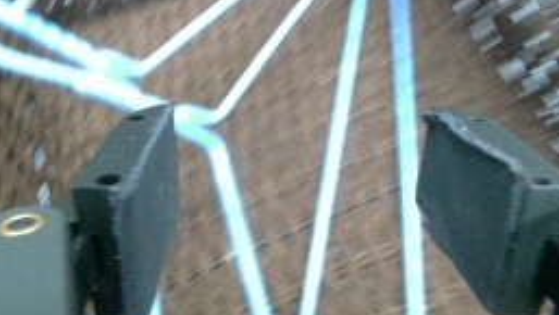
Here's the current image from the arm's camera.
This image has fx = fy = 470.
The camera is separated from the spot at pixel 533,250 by 80 millimetres.
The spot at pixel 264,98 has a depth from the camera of 252 millimetres.
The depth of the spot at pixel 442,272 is 211 millimetres.
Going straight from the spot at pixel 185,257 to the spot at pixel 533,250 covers 159 millimetres.
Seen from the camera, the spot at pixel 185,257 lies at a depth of 211 millimetres.
